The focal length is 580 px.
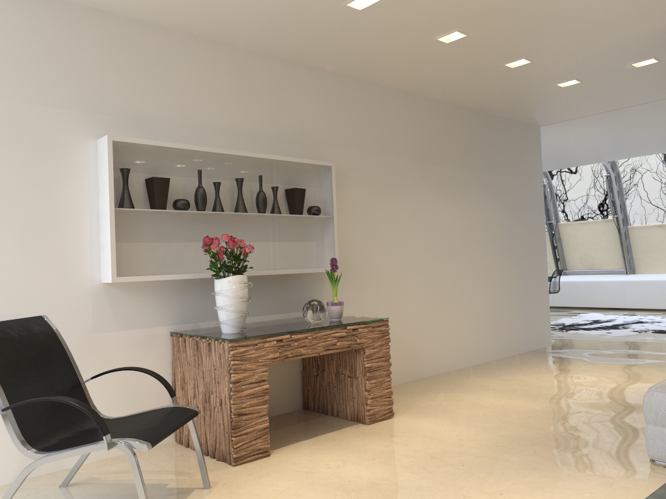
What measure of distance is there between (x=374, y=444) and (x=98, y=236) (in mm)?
2220

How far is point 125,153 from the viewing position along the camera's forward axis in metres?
3.67

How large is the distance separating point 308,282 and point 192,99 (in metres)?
1.72

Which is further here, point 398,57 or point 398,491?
point 398,57

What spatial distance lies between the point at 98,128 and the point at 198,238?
950mm

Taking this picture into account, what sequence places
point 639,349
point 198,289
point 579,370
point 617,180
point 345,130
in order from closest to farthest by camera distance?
1. point 198,289
2. point 345,130
3. point 579,370
4. point 639,349
5. point 617,180

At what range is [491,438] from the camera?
3750 mm

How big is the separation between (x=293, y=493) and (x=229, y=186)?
7.09 ft

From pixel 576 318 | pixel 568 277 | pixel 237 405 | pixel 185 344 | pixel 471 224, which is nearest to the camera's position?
pixel 237 405

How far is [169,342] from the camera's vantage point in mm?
3982

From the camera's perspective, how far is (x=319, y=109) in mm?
5028

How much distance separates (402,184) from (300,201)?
1.48 metres

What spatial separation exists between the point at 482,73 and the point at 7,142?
13.1 feet

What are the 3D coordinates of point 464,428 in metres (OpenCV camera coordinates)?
(0.91, 1.24, 3.99)

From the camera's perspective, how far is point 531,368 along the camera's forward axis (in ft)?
19.8

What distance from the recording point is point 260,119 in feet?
15.1

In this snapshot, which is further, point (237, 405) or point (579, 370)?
point (579, 370)

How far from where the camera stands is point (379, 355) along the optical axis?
14.0 feet

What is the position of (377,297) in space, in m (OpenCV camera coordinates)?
(0.42, 0.45, 5.40)

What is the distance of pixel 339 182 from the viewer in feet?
16.9

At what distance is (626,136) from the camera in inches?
335

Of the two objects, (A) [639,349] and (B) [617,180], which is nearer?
(A) [639,349]

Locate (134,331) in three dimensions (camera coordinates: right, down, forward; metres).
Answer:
(-1.32, 0.54, 3.82)
